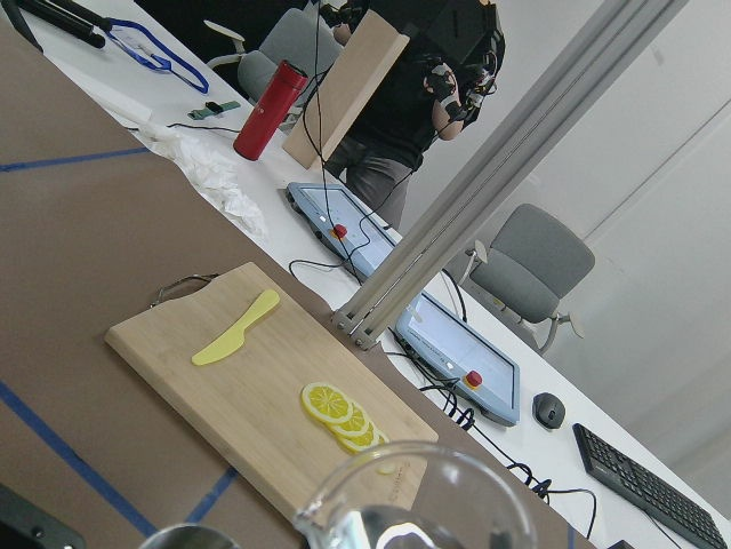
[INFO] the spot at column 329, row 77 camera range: 126.6 centimetres
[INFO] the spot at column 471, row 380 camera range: 97.8 centimetres
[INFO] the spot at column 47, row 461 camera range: 38.2 centimetres
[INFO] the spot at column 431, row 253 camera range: 64.2 centimetres
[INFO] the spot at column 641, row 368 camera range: 256.4 centimetres
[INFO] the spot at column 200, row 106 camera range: 124.1 centimetres
